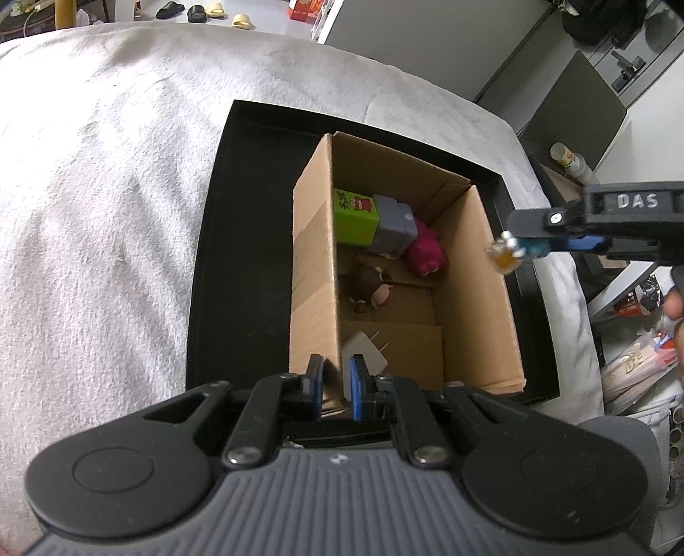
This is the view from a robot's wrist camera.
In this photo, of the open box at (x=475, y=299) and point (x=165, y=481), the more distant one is the open box at (x=475, y=299).
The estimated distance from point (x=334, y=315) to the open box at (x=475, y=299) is 15.2 cm.
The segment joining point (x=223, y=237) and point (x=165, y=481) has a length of 21.9 cm.
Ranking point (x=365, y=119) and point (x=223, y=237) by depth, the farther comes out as point (x=365, y=119).
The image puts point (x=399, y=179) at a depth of 24.2 cm.
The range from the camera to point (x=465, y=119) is 46.1 cm.
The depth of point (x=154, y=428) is 5.2 cm.
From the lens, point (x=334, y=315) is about 14.6 cm away.
